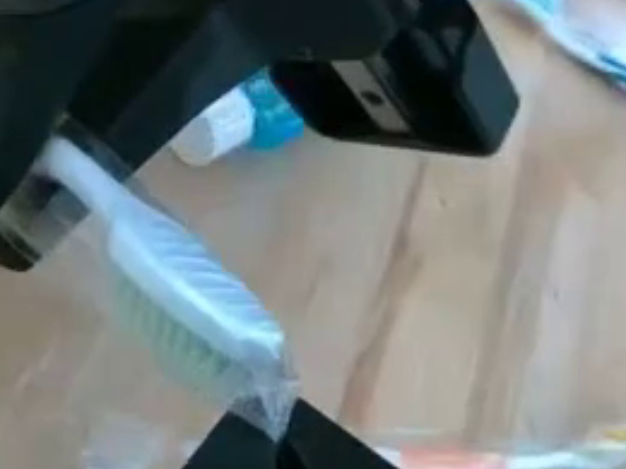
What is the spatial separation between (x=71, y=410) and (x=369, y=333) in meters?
0.107

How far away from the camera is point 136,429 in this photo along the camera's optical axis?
0.667 ft

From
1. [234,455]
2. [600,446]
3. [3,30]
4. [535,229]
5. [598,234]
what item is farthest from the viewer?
[598,234]

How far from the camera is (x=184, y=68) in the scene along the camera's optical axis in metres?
0.133

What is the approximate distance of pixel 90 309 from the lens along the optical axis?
0.687 feet

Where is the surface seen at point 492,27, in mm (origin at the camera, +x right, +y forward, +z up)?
(79, 376, 93)

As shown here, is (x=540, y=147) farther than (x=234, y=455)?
Yes

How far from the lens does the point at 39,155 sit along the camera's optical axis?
0.114m

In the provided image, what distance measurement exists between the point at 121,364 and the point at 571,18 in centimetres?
30.9

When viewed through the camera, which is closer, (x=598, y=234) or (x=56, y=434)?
(x=56, y=434)

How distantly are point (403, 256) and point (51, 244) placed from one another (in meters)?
0.182

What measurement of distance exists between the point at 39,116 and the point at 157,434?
0.119 meters

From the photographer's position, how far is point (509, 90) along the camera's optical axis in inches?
7.29

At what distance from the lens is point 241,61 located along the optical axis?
14.2 cm

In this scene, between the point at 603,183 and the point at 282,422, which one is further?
the point at 603,183

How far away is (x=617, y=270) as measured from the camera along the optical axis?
357 mm

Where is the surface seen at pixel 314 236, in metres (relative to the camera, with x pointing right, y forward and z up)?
(-0.001, 0.266, -0.001)

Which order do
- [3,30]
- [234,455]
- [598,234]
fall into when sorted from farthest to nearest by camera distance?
[598,234] → [3,30] → [234,455]

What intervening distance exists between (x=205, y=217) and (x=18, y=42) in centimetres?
13.8

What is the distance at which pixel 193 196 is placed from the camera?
244mm

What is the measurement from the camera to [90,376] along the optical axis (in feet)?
0.662

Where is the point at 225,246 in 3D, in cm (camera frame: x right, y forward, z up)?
(-2.8, 24.4, -0.4)

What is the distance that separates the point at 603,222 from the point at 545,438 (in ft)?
0.380
